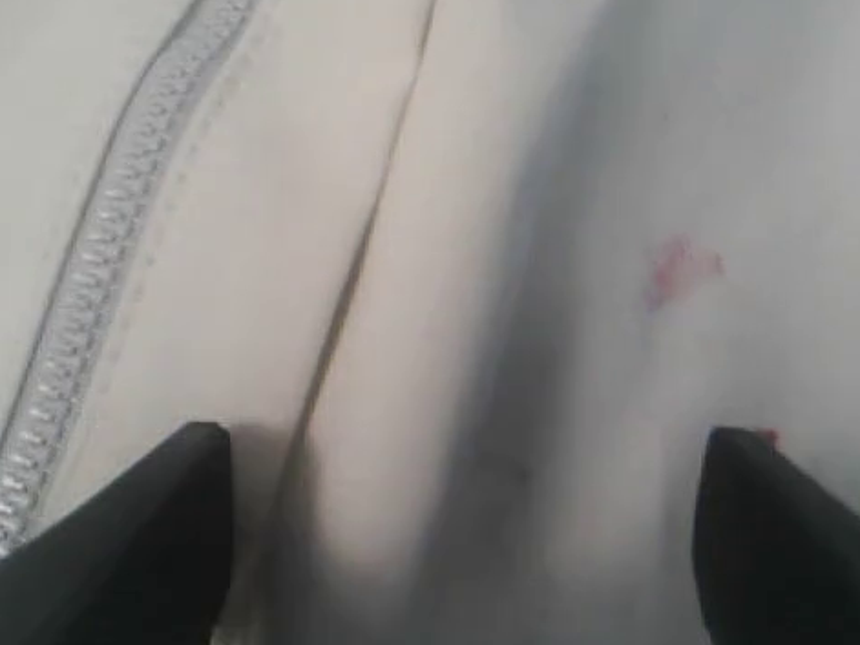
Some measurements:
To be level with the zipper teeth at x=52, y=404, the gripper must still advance 0.008 metres.
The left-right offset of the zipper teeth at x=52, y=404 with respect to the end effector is 0.058 metres left.
